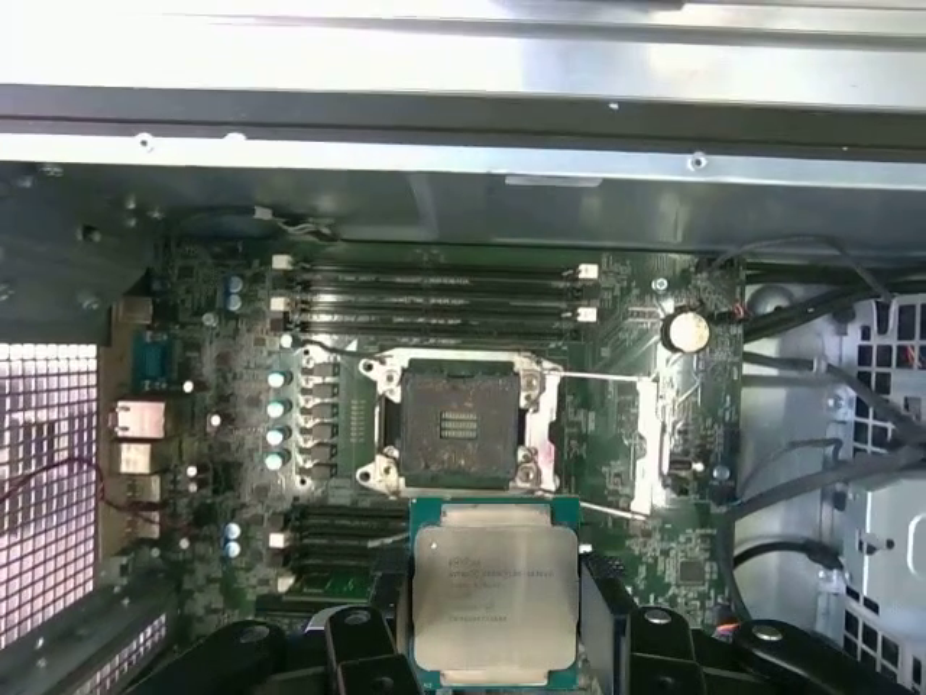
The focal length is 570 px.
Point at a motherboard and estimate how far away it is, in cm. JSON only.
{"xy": [339, 380], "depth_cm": 29.3}
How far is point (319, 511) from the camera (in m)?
0.290
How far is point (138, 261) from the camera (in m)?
0.241
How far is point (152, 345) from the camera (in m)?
0.288
